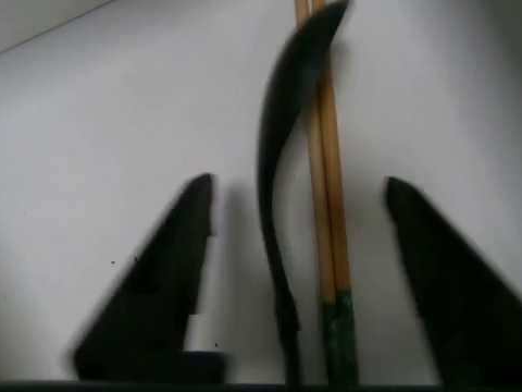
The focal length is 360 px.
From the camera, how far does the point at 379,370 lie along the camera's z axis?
0.163m

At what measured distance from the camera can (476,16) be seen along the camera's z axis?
0.173 m

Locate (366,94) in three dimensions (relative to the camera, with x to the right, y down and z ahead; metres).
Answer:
(0.051, -0.050, 0.173)

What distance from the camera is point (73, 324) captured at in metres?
0.166

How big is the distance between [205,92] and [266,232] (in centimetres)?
7.4

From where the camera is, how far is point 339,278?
15.7cm

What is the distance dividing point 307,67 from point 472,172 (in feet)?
0.319

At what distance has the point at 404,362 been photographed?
163mm

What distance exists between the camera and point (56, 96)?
17.1cm

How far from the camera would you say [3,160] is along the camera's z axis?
169mm

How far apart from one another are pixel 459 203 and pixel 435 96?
0.054 metres

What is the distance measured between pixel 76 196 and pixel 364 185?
5.31 inches

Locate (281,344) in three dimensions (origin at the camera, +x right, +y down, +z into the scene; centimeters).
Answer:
(0.9, 6.8, 16.5)

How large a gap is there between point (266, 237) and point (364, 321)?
0.062 meters

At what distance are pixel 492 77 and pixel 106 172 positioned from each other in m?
0.193

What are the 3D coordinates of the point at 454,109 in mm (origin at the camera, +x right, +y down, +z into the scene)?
(95, -43, 171)

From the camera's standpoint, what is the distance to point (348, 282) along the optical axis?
15.7 cm

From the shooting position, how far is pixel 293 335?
0.531 ft
